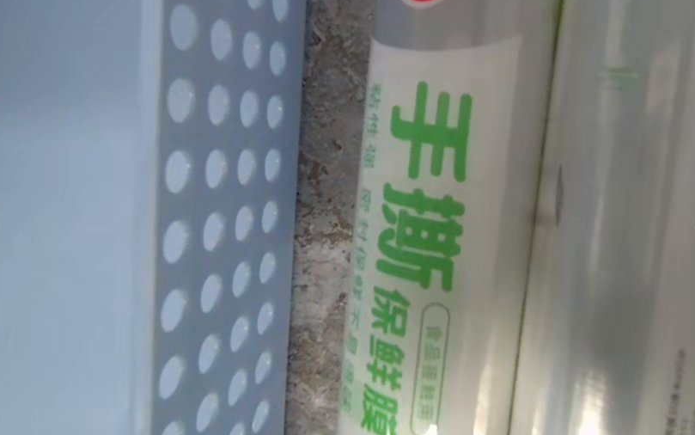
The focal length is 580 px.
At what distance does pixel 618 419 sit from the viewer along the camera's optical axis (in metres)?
0.13

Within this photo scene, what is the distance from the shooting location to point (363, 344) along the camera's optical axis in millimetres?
150

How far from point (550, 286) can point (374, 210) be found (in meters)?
0.05

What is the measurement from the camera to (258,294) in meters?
0.18

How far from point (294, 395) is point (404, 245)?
0.299 feet

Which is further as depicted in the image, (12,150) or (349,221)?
(12,150)

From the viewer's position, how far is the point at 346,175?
194 millimetres

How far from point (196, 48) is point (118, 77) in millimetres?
91

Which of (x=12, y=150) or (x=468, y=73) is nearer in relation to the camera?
(x=468, y=73)

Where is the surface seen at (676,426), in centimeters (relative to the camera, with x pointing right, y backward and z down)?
(7.7, -12.6, 4.5)

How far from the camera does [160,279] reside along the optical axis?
0.467 ft

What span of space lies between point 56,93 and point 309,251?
0.12 meters

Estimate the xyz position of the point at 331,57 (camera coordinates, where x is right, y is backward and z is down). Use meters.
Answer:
(-0.004, -0.193, -0.050)

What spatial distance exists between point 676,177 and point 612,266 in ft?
0.08

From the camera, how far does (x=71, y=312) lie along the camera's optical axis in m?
0.24

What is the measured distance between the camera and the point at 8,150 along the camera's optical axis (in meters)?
0.24

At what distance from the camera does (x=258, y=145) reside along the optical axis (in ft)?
0.58

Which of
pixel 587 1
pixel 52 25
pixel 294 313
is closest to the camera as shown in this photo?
pixel 587 1

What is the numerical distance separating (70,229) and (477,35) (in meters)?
0.18

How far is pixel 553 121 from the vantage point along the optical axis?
0.14m

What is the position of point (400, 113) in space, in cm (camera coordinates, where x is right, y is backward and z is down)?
(1.4, -13.9, -2.4)

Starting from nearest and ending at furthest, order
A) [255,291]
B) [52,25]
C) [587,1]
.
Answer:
[587,1] < [255,291] < [52,25]

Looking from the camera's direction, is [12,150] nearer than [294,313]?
No
